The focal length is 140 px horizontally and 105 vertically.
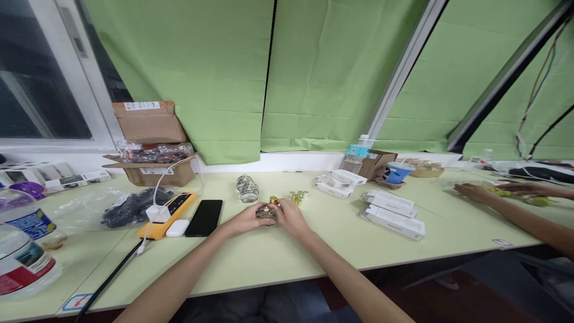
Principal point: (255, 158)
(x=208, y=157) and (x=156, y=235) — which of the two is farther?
(x=208, y=157)

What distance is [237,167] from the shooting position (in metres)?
0.771

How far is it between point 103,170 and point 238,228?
80.9cm

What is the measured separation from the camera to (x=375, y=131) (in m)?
0.864

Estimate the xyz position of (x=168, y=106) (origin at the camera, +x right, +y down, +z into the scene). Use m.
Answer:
(-0.347, -0.277, 0.562)

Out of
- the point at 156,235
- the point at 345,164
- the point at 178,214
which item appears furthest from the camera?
the point at 345,164

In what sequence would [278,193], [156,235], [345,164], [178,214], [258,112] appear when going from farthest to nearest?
[345,164], [258,112], [278,193], [178,214], [156,235]

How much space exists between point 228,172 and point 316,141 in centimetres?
60.3

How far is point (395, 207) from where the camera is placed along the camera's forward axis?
46.7cm

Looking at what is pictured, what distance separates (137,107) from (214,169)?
466mm

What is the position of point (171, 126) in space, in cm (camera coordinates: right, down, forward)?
(-34.4, -17.3, 57.8)

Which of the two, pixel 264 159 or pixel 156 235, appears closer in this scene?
pixel 156 235

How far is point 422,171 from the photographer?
2.683ft

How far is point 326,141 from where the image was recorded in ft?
2.969

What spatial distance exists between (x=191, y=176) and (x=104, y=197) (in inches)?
11.56

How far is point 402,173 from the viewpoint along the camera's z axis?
64.8cm

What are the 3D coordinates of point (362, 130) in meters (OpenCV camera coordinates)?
(0.690, -0.236, 0.898)

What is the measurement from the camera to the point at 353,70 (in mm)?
678

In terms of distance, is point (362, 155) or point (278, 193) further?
point (362, 155)

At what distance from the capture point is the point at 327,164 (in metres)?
0.855

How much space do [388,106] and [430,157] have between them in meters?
0.608

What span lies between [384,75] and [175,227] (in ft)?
4.065

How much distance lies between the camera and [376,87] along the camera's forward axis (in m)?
0.754
